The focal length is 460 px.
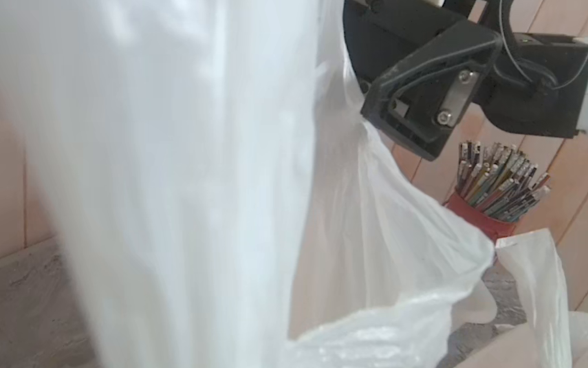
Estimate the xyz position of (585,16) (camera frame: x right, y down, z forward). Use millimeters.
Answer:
(421, -229, 688)

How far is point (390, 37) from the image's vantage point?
0.245 meters

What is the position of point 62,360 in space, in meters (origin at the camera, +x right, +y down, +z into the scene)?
(-0.203, 0.144, 0.398)

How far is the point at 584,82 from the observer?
0.999 feet

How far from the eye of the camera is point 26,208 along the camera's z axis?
0.494 metres

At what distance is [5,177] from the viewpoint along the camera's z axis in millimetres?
458

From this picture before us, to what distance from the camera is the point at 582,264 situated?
769 millimetres

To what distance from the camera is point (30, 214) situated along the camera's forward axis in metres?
0.503

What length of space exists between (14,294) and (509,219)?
596 millimetres

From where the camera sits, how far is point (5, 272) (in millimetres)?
453

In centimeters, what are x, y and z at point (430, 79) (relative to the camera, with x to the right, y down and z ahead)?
(6.4, -4.7, 22.2)

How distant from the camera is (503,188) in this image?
2.050ft

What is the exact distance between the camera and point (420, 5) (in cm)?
23.3
